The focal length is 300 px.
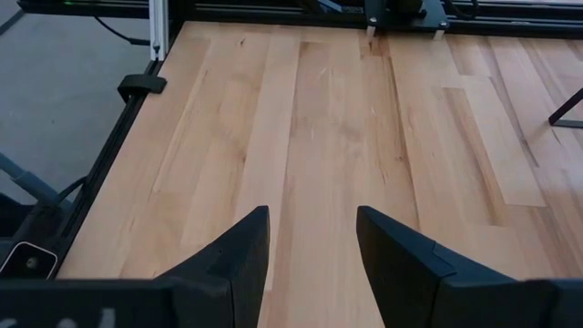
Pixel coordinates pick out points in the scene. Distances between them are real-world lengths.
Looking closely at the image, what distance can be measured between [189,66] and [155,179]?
0.195 meters

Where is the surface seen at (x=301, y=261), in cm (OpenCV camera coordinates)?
(1.1, 8.7, 27.1)

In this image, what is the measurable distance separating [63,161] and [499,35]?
0.648 metres

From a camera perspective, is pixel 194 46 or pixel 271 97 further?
pixel 194 46

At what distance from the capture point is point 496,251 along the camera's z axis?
277 millimetres

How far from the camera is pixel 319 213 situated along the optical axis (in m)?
0.298

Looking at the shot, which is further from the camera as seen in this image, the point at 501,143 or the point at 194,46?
the point at 194,46

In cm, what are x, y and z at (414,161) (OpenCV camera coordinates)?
(14.1, -0.5, 33.5)

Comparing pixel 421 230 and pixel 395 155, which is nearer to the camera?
pixel 421 230

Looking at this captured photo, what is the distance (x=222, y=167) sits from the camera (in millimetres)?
330

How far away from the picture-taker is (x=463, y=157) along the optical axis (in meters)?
0.338

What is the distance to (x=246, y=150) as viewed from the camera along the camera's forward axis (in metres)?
0.343

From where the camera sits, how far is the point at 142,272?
265mm

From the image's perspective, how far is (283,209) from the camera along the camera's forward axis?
30.1 centimetres

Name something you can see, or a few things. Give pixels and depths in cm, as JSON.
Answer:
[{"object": "bare wooden tabletop", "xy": [337, 118], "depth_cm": 37.2}]

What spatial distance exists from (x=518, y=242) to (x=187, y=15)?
1.804 feet

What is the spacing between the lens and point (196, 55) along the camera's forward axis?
44.6 cm

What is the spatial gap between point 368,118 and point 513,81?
0.228m
